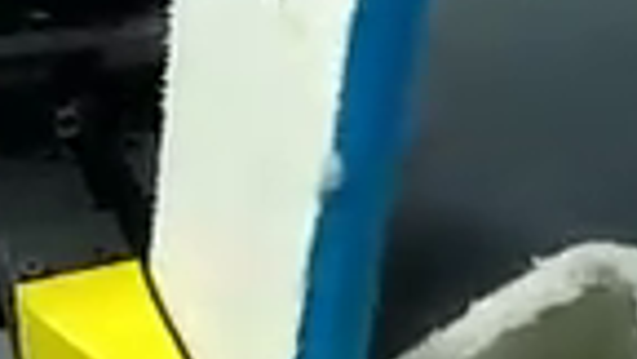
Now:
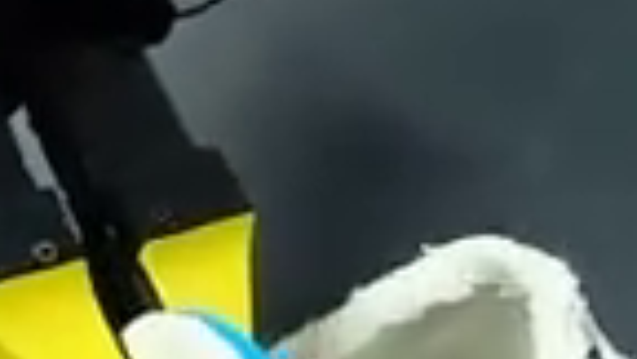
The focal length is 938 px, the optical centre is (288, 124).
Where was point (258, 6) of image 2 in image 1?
hidden
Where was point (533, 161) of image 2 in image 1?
[557, 214]
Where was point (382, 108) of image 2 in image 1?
[414, 189]
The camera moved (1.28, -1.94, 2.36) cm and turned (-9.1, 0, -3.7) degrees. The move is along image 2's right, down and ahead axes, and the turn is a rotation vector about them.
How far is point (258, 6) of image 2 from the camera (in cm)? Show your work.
Same point in image 1: hidden, so can't triangulate
Depth by eye ≈ 37.1 cm
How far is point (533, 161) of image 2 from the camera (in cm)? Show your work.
Same point in image 1: (557, 214)
Lens distortion: too large to triangulate
Depth by eye ≈ 22.2 cm
